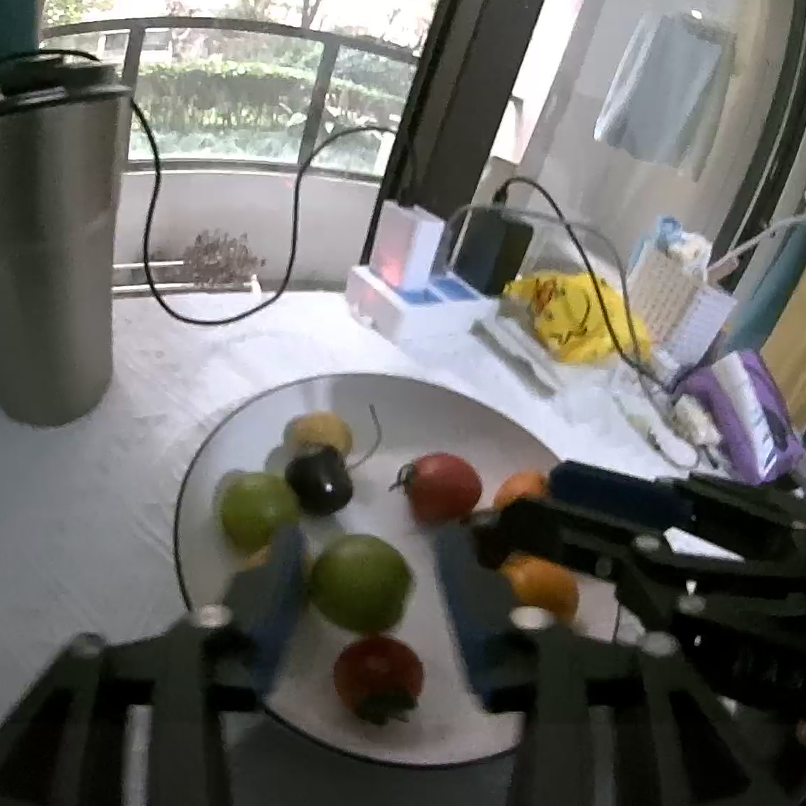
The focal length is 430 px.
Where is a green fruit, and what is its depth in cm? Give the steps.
Position in the image: (359, 583)
Endpoints: (312, 569), (407, 596)
Apparent size = sqrt((407 - 312)^2 + (596 - 569)^2) = 99 px
Real size: about 2.5 cm
Depth = focal length * real size / apparent size = 430 * 2.5 / 99 = 10.9 cm
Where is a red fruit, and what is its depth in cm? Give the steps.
Position in the image: (441, 484)
Endpoints: (412, 507), (471, 466)
Apparent size = sqrt((471 - 412)^2 + (507 - 466)^2) = 72 px
Real size: about 3.0 cm
Depth = focal length * real size / apparent size = 430 * 3.0 / 72 = 17.9 cm
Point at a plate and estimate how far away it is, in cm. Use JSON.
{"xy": [422, 417], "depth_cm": 21.7}
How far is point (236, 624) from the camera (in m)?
0.075
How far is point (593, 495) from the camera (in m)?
0.146
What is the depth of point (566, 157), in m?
1.558
